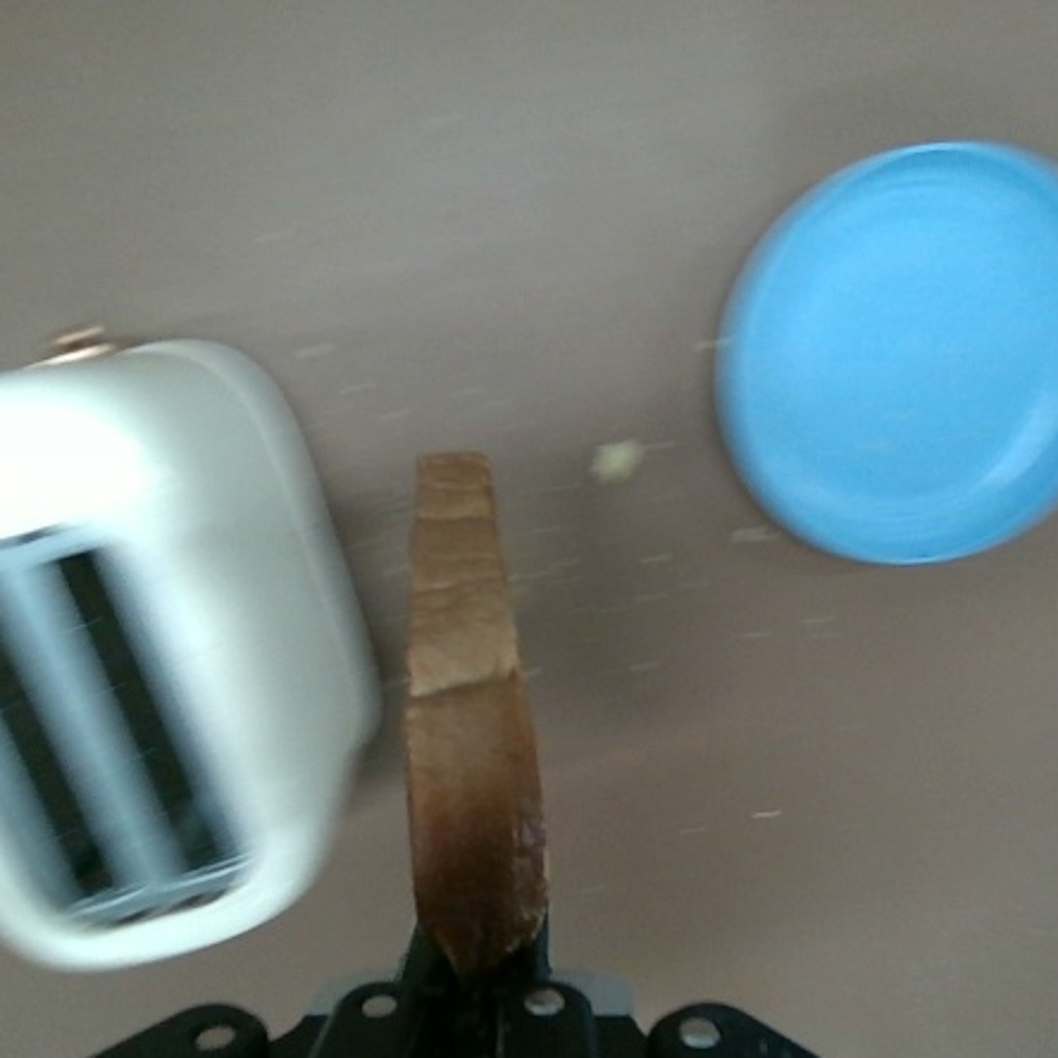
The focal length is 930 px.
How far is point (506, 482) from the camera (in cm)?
47.0
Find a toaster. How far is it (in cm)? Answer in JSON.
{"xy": [79, 644], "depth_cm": 32.1}
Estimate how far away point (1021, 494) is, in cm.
47.4
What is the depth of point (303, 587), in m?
0.404
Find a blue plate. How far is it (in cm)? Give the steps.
Position in the image: (932, 353)
Edges: (908, 145), (949, 558)
Size in the image = √((949 − 908)² + (558 − 145)²) = 415 px
True size ≈ 20.0 cm
Distance = focal length × true size / size in the image = 930 × 20.0 / 415 = 44.8 cm
